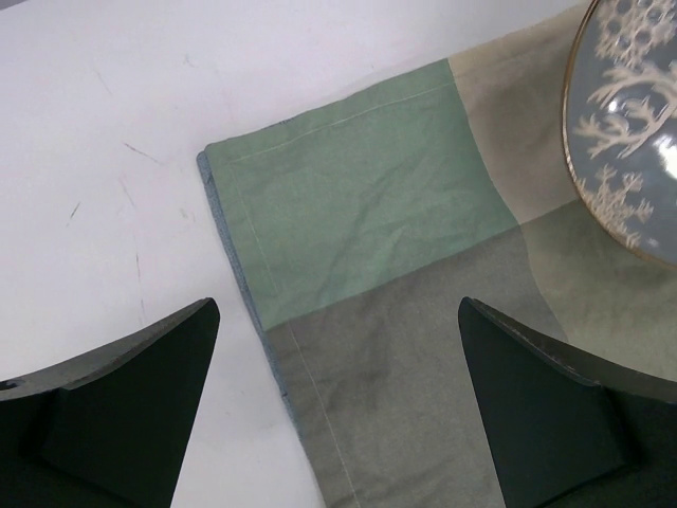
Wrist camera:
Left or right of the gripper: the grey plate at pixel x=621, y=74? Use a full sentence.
To center on the grey plate, the arm must translate right.
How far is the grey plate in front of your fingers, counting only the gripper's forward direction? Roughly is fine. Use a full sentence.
Along where the gripper points, the separation between its tips and the grey plate is 145 mm.
